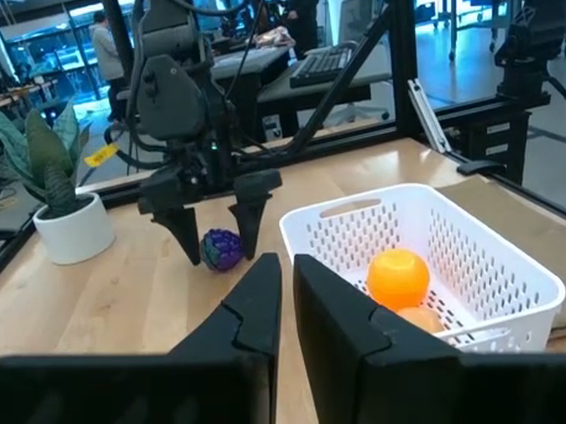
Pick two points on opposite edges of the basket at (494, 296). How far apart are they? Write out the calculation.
Real span: about 21.3 cm
Edge pixels: (320, 204), (552, 323)
Span in pixels = sqrt((552 - 320)^2 + (323 - 204)^2) = 261 px
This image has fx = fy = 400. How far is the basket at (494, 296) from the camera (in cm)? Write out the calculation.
Depth = focal length * real span / span in pixels = 400 * 21.3 / 261 = 32.6 cm
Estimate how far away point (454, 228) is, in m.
0.339
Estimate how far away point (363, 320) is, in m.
0.069
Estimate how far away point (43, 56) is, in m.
4.240
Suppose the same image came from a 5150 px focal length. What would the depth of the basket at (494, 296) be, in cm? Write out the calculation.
Depth = focal length * real span / span in pixels = 5150 * 21.3 / 261 = 420.3 cm
